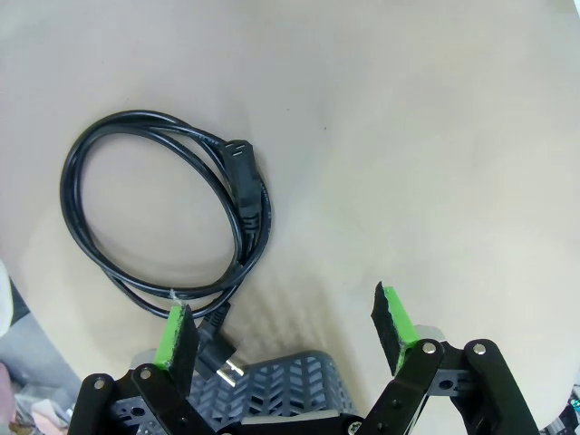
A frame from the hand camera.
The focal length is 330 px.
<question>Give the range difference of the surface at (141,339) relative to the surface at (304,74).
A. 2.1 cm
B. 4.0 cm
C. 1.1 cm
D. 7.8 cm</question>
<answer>D</answer>
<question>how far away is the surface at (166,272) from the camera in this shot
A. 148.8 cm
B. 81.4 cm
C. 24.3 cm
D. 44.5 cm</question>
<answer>C</answer>
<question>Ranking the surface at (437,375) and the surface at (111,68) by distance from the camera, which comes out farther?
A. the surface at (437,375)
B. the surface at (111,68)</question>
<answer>B</answer>
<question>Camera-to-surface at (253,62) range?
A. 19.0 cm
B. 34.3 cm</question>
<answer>A</answer>
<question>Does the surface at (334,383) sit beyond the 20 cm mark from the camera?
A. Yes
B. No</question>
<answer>A</answer>
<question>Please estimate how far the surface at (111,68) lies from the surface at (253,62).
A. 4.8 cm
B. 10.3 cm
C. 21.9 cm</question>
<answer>B</answer>
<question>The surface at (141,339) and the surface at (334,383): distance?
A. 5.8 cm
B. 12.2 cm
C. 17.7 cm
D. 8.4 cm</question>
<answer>C</answer>
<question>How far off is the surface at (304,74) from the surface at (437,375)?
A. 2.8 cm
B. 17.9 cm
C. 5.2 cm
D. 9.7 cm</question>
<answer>B</answer>
